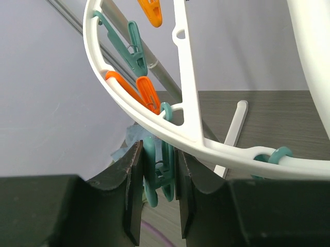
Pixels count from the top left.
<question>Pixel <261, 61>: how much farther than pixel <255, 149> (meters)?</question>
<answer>about 0.44 m</answer>
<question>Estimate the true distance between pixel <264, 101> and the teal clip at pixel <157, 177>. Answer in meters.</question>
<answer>about 0.58 m</answer>
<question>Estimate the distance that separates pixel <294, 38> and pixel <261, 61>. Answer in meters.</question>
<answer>about 0.10 m</answer>
